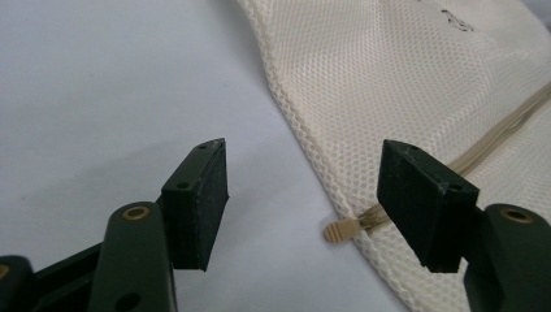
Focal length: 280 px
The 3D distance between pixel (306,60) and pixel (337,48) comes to 3 centimeters.
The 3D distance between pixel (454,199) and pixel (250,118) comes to 12 centimeters.
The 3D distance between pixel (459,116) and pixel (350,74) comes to 10 centimeters.
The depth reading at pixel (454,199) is 7 centimeters.
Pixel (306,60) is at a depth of 21 centimeters.
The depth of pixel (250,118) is 17 centimeters.
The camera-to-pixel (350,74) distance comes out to 22 centimeters.
